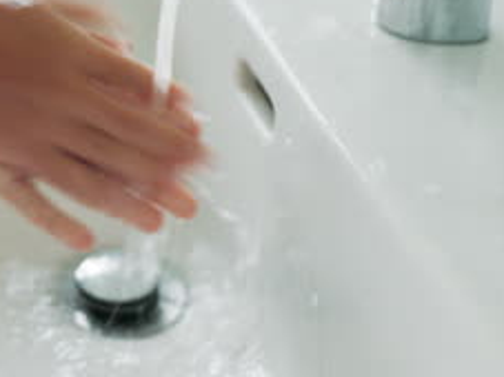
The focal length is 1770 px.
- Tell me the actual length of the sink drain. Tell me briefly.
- The span of the sink drain along its longest direction is 61 millimeters.
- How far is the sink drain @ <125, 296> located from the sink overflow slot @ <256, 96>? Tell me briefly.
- The 3D distance between the sink drain @ <125, 296> and the sink overflow slot @ <256, 96> comes to 125 millimeters.
